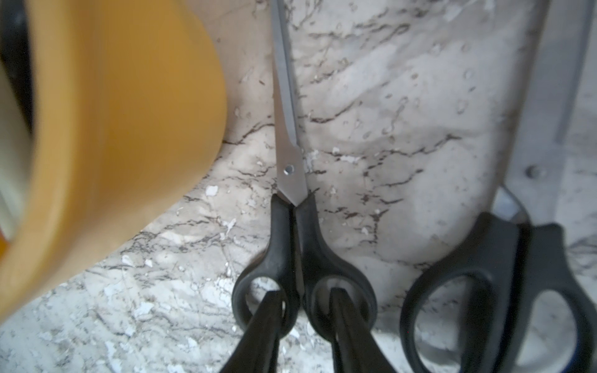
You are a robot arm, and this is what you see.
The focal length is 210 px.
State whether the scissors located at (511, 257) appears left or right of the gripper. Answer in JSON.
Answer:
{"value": "right"}
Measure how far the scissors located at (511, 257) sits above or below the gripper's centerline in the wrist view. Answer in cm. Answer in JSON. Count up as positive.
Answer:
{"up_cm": 3.3}
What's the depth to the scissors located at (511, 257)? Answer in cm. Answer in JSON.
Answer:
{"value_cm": 7.5}
